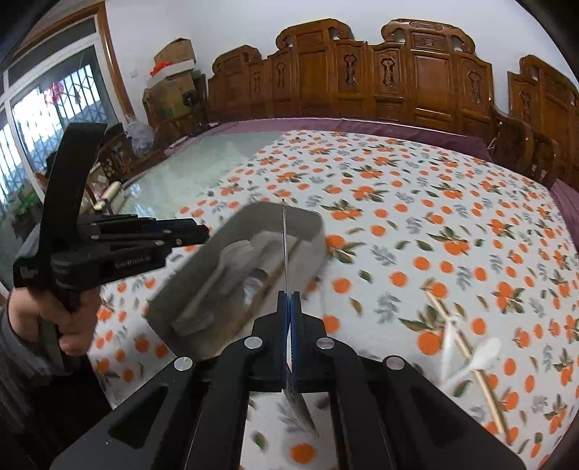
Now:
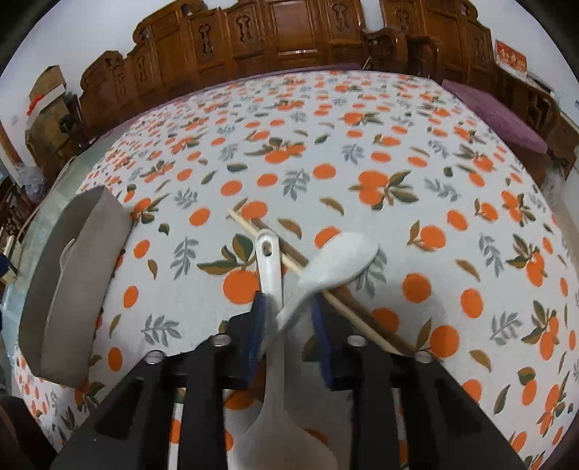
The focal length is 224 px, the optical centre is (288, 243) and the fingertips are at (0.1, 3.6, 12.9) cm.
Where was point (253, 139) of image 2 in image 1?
[431, 220]
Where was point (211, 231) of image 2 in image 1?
[408, 294]
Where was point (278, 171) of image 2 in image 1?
[453, 262]
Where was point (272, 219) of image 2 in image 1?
[451, 303]
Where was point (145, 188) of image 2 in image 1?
[333, 224]
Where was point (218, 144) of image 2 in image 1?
[402, 211]
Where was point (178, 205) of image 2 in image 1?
[377, 260]
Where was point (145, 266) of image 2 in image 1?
[347, 302]
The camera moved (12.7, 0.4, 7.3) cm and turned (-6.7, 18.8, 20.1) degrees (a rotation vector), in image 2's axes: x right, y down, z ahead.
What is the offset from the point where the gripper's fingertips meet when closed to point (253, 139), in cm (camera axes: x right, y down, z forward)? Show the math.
Match in image 1: (431, 220)
Lens distortion: too large to triangulate
Estimated depth ≈ 25.0 cm
Right of the camera ≈ -4.3 cm
Down from the camera ≈ -12.8 cm
Offset = (right, down, depth) − fingertips = (-4.3, -12.8, 25.0) − (0.1, 3.6, 12.9) = (-4.4, -16.4, 12.1) cm
Would the fingertips close on that exact spot? no
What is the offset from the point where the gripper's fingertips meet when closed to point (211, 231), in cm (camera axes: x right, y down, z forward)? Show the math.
Match in image 1: (408, 294)
Lens distortion: too large to triangulate
Estimated depth ≈ 17.6 cm
Right of the camera ≈ -6.3 cm
Down from the camera ≈ -1.1 cm
Offset = (right, down, depth) − fingertips = (-6.3, -1.1, 17.6) − (0.1, 3.6, 12.9) = (-6.4, -4.7, 4.7) cm
Would the fingertips close on that exact spot? no
